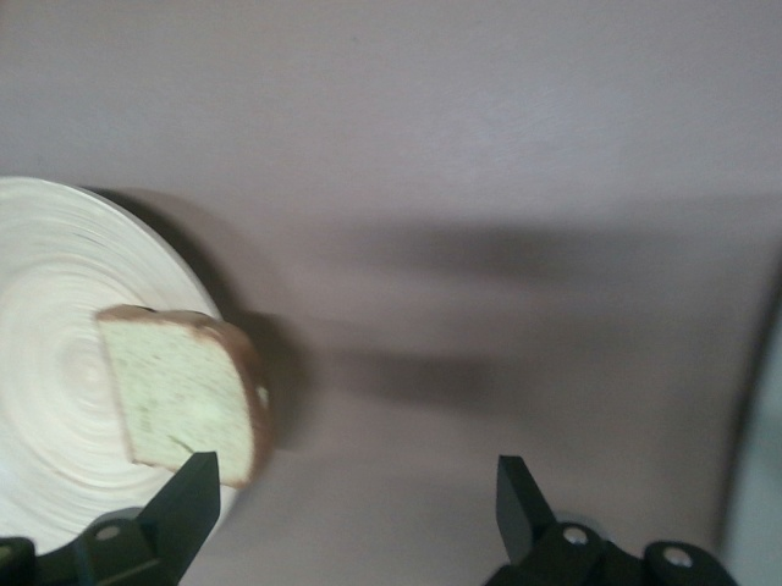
**Question:** camera image wise should i go up or down to be aiming at the plate located at <77, 256>
**Answer:** up

**Question:** How far sideways must you move the gripper to be aligned with the bread located at <186, 366>, in mm?
**Answer:** left by 109mm

**Question:** How far forward along the gripper's pointing direction does the plate located at <77, 256> sit relative to the gripper's fingertips, in mm?
**Answer:** 173mm

**Question:** what is distance of the bread located at <186, 366> to the camera
Measure in mm.
**Answer:** 273mm

**Question:** distance left right from fingers to the plate located at <77, 256>, in mm?
**Answer:** left by 208mm

